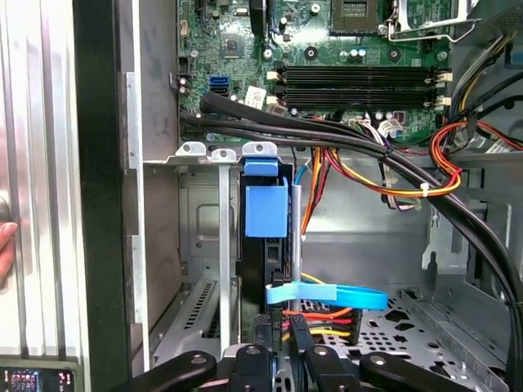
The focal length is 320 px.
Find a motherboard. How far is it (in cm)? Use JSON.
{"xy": [283, 57], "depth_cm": 29.0}
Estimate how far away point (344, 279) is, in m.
0.326
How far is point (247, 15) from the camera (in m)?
0.288
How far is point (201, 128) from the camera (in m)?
0.254
